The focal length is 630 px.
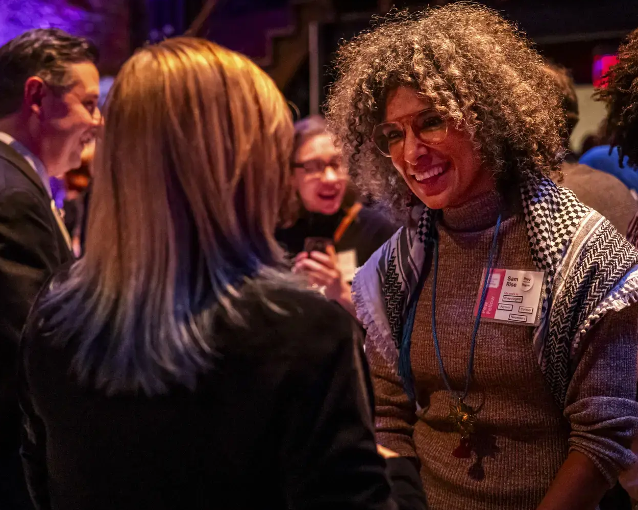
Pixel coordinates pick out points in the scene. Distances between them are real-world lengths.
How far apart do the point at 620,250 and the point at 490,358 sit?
0.36 meters

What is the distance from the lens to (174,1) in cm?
674

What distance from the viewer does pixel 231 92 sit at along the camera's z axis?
38.1 inches

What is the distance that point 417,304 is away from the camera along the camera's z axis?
1631 millimetres

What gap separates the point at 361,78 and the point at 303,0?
5.15 meters

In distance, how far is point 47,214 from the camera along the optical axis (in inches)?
72.1

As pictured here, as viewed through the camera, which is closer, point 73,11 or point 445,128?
point 445,128

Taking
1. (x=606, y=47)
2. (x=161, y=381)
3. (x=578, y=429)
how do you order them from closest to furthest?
(x=161, y=381), (x=578, y=429), (x=606, y=47)

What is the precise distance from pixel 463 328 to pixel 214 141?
0.82 meters

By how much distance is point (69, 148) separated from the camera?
2.22m

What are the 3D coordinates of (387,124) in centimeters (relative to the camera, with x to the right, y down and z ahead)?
(17, -33, 160)

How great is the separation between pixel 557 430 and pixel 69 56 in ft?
6.25

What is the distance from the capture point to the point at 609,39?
5.31 meters

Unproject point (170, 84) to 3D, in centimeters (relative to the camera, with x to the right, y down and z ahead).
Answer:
(-22, -26, 95)

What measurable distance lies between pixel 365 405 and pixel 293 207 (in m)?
2.18

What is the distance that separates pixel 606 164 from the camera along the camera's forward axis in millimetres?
2838

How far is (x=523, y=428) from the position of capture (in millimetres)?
1410

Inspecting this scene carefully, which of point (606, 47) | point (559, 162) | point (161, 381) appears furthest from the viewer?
point (606, 47)

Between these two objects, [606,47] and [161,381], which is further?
[606,47]

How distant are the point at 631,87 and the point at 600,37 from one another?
4.06 m

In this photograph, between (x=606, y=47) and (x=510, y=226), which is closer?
(x=510, y=226)

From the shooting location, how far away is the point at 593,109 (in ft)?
20.3

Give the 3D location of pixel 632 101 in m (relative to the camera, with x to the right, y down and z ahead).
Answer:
(0.84, -0.41, 1.69)
